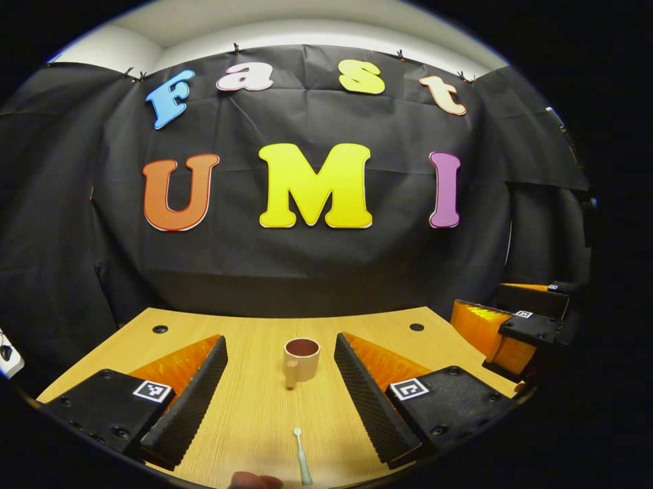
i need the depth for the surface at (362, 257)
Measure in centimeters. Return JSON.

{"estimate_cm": 65.1}

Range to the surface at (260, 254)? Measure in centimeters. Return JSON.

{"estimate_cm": 59.9}

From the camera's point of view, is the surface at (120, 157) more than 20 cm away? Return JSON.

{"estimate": true}

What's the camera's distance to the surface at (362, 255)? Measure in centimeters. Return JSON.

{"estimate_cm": 65.1}

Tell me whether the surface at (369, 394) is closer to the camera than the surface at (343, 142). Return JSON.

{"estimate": true}

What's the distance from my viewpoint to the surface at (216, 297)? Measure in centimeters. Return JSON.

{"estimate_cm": 59.2}

